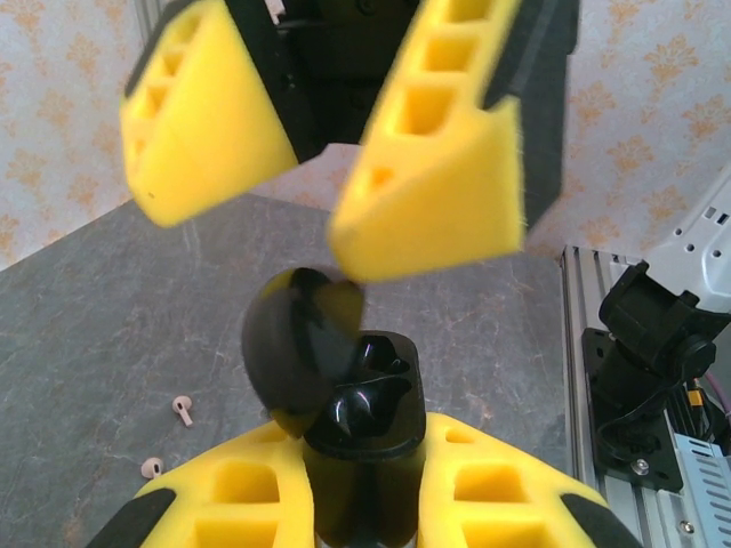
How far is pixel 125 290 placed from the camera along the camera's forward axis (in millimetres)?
563

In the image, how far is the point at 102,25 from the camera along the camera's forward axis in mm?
669

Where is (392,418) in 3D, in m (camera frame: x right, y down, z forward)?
(0.006, 0.025, 0.079)

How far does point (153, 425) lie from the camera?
40.7 cm

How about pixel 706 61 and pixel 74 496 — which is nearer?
pixel 74 496

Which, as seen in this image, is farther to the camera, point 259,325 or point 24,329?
point 24,329

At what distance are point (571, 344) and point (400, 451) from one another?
52.6 centimetres

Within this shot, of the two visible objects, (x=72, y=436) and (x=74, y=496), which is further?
(x=72, y=436)

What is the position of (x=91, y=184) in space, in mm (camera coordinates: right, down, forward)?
(-430, -146, 715)

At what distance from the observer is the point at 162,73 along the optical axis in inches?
4.93

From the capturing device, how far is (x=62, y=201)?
26.49 inches

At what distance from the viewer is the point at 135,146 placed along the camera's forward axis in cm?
11.6

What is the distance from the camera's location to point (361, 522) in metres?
0.08

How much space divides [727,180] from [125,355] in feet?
1.86

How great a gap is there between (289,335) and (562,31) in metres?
0.07

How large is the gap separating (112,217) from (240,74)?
0.68 meters

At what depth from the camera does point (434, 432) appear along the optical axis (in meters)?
0.08
